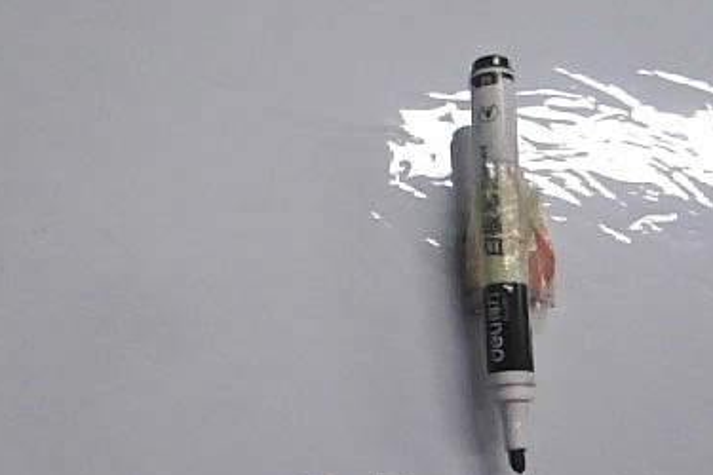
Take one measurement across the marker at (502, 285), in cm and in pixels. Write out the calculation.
Physical size: about 13.3 cm
Edges: (492, 55), (510, 463)
Size in pixels = sqrt((510 - 492)^2 + (463 - 55)^2) = 408 px
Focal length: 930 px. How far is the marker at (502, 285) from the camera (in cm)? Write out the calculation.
Distance = focal length * physical size / size in pixels = 930 * 13.3 / 408 = 30.3 cm
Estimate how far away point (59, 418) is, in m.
0.293
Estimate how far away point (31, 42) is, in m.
0.338
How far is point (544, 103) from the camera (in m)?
0.340
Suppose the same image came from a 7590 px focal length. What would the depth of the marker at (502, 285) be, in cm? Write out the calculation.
Distance = focal length * physical size / size in pixels = 7590 * 13.3 / 408 = 247.4 cm
